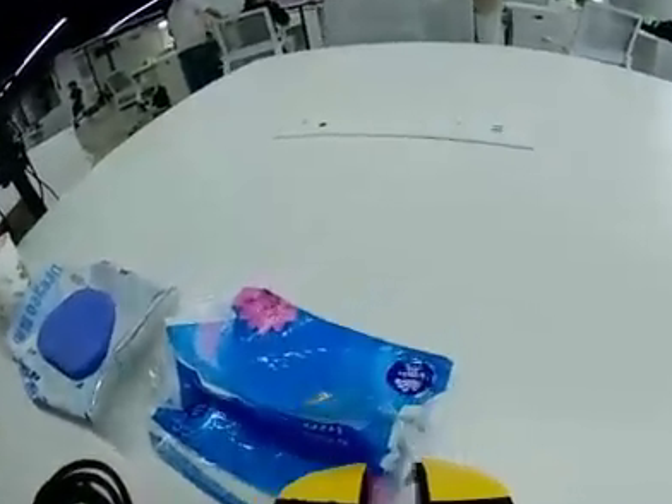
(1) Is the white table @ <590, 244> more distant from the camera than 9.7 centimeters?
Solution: yes
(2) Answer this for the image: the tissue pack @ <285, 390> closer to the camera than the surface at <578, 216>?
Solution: yes
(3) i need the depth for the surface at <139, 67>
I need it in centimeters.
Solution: 370 centimeters
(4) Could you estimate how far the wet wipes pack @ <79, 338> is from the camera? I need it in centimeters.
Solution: 22 centimeters
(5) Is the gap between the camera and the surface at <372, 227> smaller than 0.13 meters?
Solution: no
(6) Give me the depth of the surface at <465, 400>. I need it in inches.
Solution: 6 inches
